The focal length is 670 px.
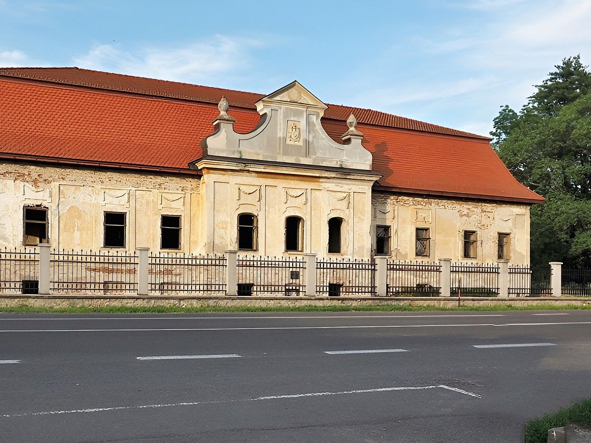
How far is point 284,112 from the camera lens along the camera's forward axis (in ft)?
84.1

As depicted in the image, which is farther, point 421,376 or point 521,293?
point 521,293

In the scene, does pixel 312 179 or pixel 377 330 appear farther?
pixel 312 179

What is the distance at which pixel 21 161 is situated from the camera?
2232cm

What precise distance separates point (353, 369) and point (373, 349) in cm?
223

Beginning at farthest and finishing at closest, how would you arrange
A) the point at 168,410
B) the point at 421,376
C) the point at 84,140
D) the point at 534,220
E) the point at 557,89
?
the point at 557,89
the point at 534,220
the point at 84,140
the point at 421,376
the point at 168,410

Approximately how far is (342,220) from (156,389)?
2023 cm

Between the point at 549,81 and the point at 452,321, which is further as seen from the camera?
the point at 549,81

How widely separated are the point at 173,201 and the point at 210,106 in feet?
16.1

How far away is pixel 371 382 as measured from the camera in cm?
812

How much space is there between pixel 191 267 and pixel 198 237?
7.65 ft

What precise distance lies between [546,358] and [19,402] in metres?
8.02

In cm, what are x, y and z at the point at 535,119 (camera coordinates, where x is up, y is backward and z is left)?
(769, -5154, -1808)

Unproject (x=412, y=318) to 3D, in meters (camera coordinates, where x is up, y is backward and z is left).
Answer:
(-2.66, -18.53, -3.21)

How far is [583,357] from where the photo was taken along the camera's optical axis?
1110 centimetres

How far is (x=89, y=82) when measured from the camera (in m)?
25.5

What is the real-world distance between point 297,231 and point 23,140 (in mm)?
10740

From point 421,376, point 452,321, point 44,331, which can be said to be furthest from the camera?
point 452,321

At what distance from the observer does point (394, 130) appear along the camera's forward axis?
1224 inches

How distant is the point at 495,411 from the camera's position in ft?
22.8

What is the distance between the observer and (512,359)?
10.6 meters

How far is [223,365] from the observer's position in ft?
29.1

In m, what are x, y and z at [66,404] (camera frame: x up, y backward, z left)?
(-1.74, -6.27, 2.18)
